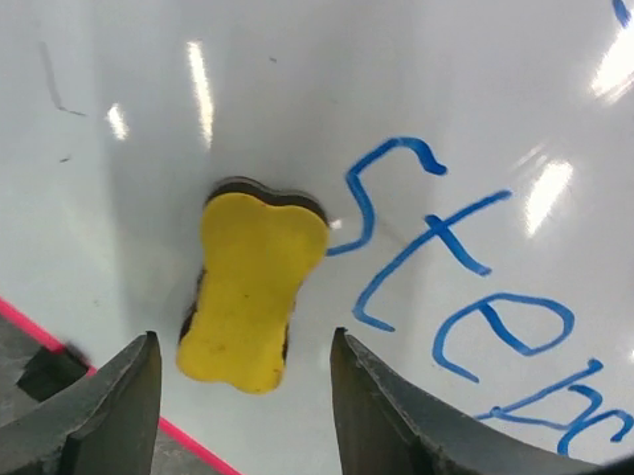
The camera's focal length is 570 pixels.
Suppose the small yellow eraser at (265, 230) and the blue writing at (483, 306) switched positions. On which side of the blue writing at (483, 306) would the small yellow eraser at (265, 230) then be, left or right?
Right.
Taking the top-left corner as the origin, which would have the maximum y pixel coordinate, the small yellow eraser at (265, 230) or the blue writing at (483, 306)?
The blue writing.
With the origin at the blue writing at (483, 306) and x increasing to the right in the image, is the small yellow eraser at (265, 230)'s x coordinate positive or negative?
Negative.
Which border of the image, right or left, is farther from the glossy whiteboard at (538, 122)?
Left.
